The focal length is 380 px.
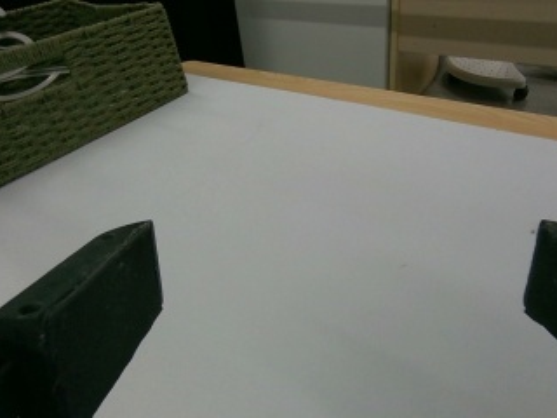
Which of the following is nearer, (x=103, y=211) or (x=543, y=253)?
(x=543, y=253)

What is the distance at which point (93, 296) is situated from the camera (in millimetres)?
71

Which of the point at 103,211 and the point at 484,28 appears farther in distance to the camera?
the point at 484,28

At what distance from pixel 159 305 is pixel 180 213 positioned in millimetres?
262

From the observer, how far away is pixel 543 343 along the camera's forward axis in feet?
0.667

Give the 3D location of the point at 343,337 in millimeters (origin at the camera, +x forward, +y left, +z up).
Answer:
(228, -40, -78)

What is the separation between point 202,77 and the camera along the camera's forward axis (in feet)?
2.031

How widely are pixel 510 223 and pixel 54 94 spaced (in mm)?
478

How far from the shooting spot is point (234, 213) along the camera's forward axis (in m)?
0.336

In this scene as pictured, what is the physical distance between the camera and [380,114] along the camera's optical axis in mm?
441

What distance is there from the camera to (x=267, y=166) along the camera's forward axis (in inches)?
15.21

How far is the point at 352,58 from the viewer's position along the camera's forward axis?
1.516 meters

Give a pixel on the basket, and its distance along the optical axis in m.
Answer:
(51, 96), 0.438 m

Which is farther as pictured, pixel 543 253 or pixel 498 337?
pixel 498 337

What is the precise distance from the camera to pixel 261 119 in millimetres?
471

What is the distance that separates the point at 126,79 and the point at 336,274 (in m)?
0.392

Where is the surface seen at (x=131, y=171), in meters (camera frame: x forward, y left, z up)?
(0.417, 0.157, 0.040)

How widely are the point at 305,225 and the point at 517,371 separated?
17.5 cm
